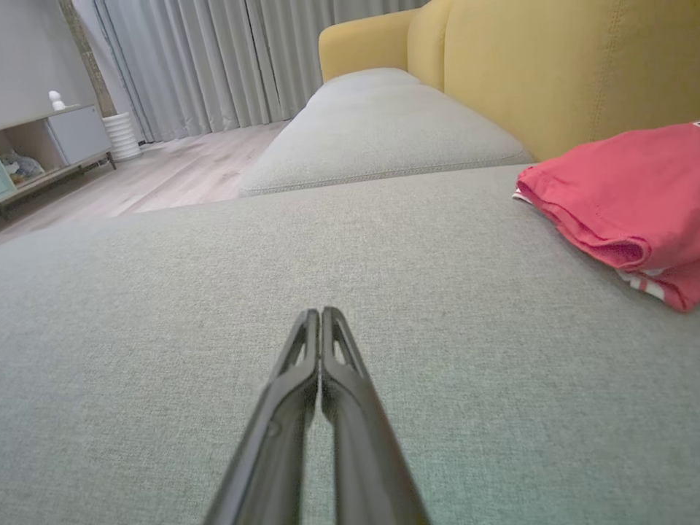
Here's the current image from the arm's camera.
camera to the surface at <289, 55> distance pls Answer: 131.9 in
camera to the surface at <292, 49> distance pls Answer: 130.8 in
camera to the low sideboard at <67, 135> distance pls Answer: 90.2 in
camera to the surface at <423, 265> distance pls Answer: 10.5 in
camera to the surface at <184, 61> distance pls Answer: 132.3 in
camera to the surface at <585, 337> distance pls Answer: 7.9 in
